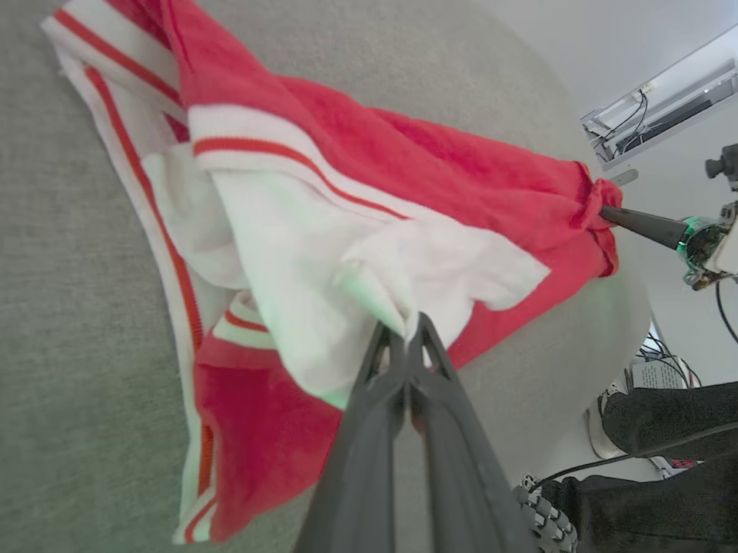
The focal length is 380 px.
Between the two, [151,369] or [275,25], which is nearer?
[151,369]

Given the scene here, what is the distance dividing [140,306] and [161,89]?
0.076 m

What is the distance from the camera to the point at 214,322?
0.136 metres

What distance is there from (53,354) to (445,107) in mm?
257

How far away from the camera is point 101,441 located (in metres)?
0.116

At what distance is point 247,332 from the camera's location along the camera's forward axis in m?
0.136

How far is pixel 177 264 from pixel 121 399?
44mm

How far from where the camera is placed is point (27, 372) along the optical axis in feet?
0.362

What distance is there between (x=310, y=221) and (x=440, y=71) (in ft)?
0.713

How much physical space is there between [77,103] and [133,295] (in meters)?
0.070

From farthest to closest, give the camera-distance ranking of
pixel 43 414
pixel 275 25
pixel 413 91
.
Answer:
pixel 413 91 → pixel 275 25 → pixel 43 414

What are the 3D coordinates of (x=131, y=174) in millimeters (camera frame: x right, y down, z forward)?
(-80, -35, 135)

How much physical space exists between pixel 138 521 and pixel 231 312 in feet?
0.219

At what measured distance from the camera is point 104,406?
118mm

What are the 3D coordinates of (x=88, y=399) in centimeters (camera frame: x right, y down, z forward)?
(-8.1, 3.5, 11.7)

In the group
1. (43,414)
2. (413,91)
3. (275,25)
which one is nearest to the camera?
(43,414)

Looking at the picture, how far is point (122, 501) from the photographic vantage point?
0.384 ft

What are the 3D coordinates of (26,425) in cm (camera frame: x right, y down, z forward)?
(-9.2, 4.0, 10.8)

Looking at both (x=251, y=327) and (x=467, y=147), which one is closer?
(x=251, y=327)

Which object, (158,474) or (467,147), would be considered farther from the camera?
(467,147)

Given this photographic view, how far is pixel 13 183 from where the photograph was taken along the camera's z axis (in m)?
0.119

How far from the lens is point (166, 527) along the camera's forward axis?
12.2cm

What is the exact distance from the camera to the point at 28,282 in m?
0.115
